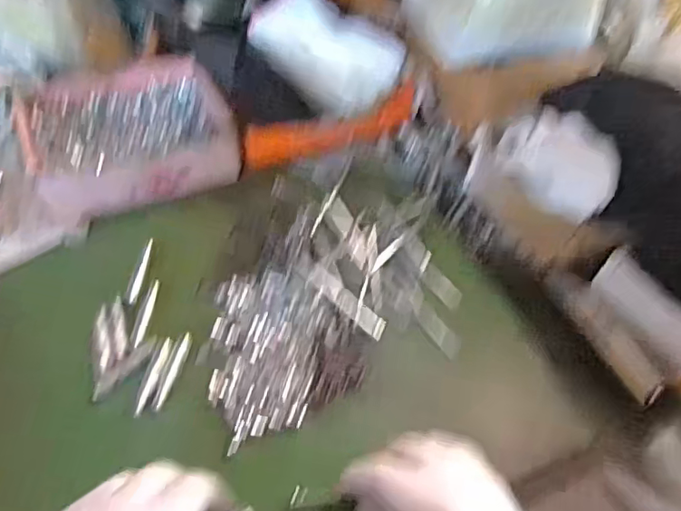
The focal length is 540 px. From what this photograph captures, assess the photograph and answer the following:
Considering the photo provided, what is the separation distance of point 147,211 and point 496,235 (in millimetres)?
318

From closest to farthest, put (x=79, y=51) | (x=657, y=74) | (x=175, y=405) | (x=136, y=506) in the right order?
(x=136, y=506)
(x=175, y=405)
(x=79, y=51)
(x=657, y=74)

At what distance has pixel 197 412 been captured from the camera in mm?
383

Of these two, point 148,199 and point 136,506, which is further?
point 148,199

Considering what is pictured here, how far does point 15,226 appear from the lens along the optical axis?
47.0 cm

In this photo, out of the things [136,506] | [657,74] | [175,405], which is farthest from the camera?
[657,74]

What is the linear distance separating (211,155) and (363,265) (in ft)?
0.569

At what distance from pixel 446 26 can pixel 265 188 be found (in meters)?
0.217

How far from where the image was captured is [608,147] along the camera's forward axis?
1.437 feet

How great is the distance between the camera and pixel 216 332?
0.420 metres

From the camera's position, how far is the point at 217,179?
51.2 centimetres

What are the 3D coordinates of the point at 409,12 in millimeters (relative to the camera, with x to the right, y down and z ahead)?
(68, -241, 547)

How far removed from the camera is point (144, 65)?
563 millimetres

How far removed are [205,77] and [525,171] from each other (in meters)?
0.324

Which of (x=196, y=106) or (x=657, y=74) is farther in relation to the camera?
(x=657, y=74)

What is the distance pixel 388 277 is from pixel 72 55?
1.259 ft

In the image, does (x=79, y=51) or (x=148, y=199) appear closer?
(x=148, y=199)

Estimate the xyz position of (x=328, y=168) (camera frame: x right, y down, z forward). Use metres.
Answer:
(-0.013, -0.086, 0.546)

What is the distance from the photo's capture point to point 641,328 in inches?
16.67

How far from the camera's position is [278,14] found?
571 mm

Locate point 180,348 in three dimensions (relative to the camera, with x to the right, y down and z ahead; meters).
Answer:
(-0.121, 0.070, 0.405)

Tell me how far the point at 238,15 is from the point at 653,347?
0.501m

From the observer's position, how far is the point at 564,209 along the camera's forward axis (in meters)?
0.431
